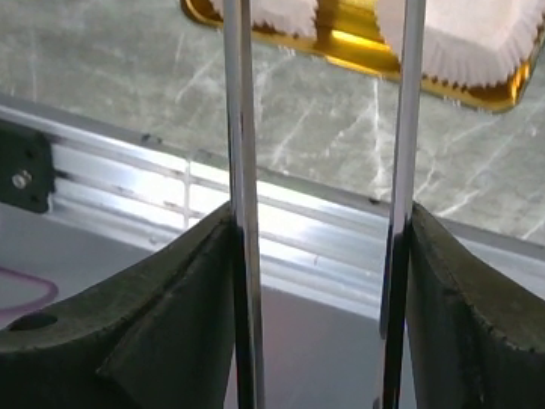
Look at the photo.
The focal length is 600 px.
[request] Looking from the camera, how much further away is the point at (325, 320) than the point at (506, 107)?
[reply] 19.0 centimetres
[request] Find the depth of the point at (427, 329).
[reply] 10.0 centimetres
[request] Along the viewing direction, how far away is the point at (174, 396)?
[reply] 9.4 centimetres
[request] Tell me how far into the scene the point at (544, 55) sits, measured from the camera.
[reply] 29.0 centimetres
